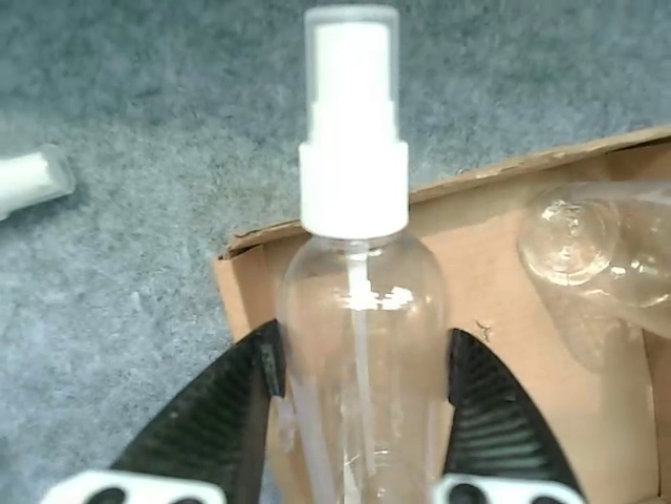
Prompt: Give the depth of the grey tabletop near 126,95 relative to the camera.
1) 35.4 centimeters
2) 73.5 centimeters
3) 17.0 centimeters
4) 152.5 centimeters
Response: 3

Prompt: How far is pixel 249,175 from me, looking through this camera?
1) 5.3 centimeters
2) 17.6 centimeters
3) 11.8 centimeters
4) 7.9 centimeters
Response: 2

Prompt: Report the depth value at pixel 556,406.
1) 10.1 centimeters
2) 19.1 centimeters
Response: 2

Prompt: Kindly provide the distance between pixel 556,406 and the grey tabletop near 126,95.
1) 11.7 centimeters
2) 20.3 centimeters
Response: 2

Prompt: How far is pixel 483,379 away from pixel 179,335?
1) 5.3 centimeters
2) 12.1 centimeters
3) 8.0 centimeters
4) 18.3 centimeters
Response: 2

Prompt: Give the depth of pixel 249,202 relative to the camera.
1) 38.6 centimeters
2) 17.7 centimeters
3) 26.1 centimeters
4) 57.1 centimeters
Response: 2

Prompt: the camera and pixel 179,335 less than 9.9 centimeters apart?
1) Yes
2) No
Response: 2

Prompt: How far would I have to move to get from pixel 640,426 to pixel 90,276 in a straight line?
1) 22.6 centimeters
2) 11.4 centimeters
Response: 1

